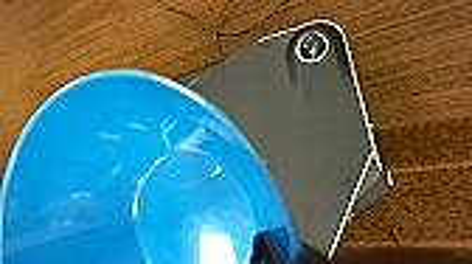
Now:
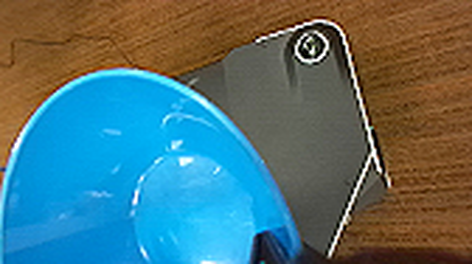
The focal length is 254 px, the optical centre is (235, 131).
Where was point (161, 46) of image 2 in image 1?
[162, 48]
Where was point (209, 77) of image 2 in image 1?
[209, 77]
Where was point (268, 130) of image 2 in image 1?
[266, 125]
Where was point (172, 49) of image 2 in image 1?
[173, 50]
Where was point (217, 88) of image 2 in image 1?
[217, 86]
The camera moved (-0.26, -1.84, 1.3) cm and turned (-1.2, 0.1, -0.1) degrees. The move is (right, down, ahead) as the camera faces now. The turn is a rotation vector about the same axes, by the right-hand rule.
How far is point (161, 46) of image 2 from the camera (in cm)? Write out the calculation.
Match in image 1: (162, 48)
Lens distortion: small
Without the rotation = (162, 48) rotated by (1.2, -0.1, 0.1) degrees = (161, 42)
Shift in y = 42 − 46 = -4 px, too small to triangulate
Depth ≈ 83.4 cm
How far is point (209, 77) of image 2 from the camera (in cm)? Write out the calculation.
Match in image 1: (209, 77)
Lens distortion: small
Without the rotation = (209, 77) rotated by (1.2, -0.1, 0.1) degrees = (209, 71)
Shift in y = 71 − 77 = -6 px, too small to triangulate
Depth ≈ 56.9 cm
